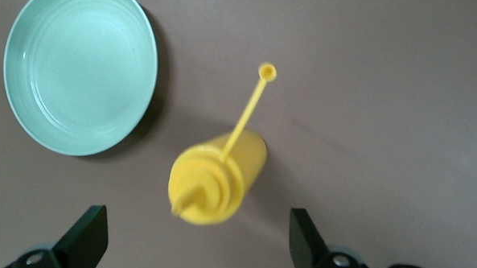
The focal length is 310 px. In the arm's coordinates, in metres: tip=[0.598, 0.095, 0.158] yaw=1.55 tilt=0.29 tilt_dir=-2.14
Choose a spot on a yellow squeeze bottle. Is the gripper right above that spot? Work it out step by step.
Yellow squeeze bottle: pixel (213, 174)
Spot straight below the gripper: (207, 207)
Offset right in the image ≈ 0.003 m
Offset up in the image ≈ 0.018 m
Image right, in the arm's axes = (cos(yaw), sin(yaw)) = (cos(1.55), sin(1.55)) = (0.021, 1.000)
Image up, in the arm's axes = (-sin(yaw), cos(yaw)) = (-1.000, 0.021)
Move = offset right * image right + offset up * image up = 0.003 * (0.021, 1.000) + 0.018 * (-1.000, 0.021) = (-0.018, 0.003) m
Target = tip + move = (0.598, 0.095) + (-0.018, 0.003) = (0.580, 0.098) m
Distance to move = sqrt((-0.018)^2 + 0.003^2) = 0.018 m
Lined up (within 0.02 m)? 0.018 < 0.02, so yes
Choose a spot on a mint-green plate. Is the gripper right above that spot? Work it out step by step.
Mint-green plate: pixel (80, 59)
Spot straight below the gripper: (207, 207)
Offset right in the image ≈ -0.197 m
Offset up in the image ≈ 0.117 m
Image right, in the arm's axes = (cos(yaw), sin(yaw)) = (cos(1.55), sin(1.55)) = (0.021, 1.000)
Image up, in the arm's axes = (-sin(yaw), cos(yaw)) = (-1.000, 0.021)
Move = offset right * image right + offset up * image up = -0.197 * (0.021, 1.000) + 0.117 * (-1.000, 0.021) = (-0.121, -0.195) m
Target = tip + move = (0.598, 0.095) + (-0.121, -0.195) = (0.477, -0.100) m
Distance to move = sqrt((-0.121)^2 + (-0.195)^2) = 0.229 m
Lined up (within 0.02 m)? 0.229 >= 0.02, so no
